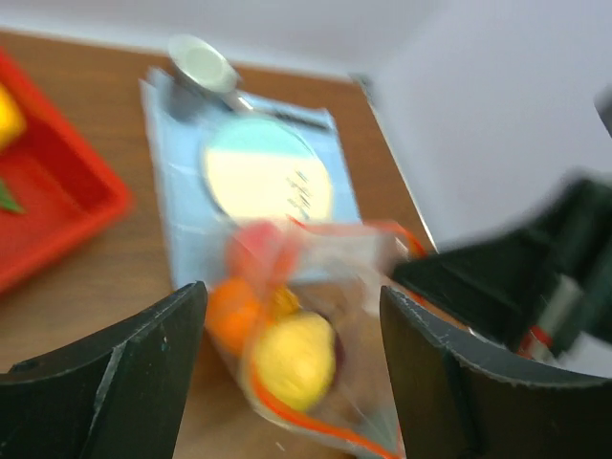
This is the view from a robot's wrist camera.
Question: Roughly how far is the surface at (515, 364) from the surface at (244, 71) in the actual scene? Give it in millimeters. Use a full sentence.
Answer: The distance separating the surface at (515, 364) and the surface at (244, 71) is roughly 620 millimetres.

Question: Of the surface at (515, 364) and the surface at (566, 126), which is a longer way from the camera? Use a full sentence.
Answer: In this photo, of the surface at (515, 364) and the surface at (566, 126), the more distant one is the surface at (566, 126).

Question: I'd like the distance from the camera to the surface at (244, 71). Give it in millimeters. Use a full sentence.
Answer: In camera coordinates, the surface at (244, 71) has a depth of 602 millimetres.

Question: What's the depth of the surface at (148, 431) in this frame? Give it in millimeters. Use a full sentence.
Answer: The surface at (148, 431) lies at roughly 95 millimetres from the camera.

Question: How far does the surface at (566, 126) sit from the surface at (148, 431)? Give it in millimeters. Use a full sentence.
Answer: A string stretched from the surface at (148, 431) to the surface at (566, 126) would measure 693 millimetres.

Question: Measure the straight-line distance from the surface at (156, 325) to the surface at (154, 327). Give it in millimeters. Use a full sentence.
Answer: The estimated distance from the surface at (154, 327) to the surface at (156, 325) is 1 millimetre.

Question: please estimate depth for the surface at (154, 327)
Give it in millimeters. Use a full sentence.
Answer: The distance from the camera to the surface at (154, 327) is 99 millimetres.

Question: Checking: how far is the surface at (156, 325) from my camera right now? Give it in millimeters. Use a full sentence.
Answer: The range from the camera to the surface at (156, 325) is 100 millimetres.

